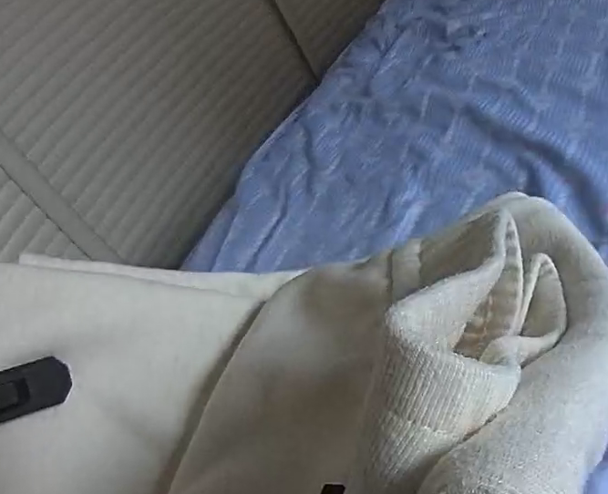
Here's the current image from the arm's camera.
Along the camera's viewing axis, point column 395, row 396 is 91 mm out.
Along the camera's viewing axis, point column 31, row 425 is 180 mm out.
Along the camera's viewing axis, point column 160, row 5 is 1330 mm out.
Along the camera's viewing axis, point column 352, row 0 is 1875 mm out.
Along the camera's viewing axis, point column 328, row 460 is 134 mm out.
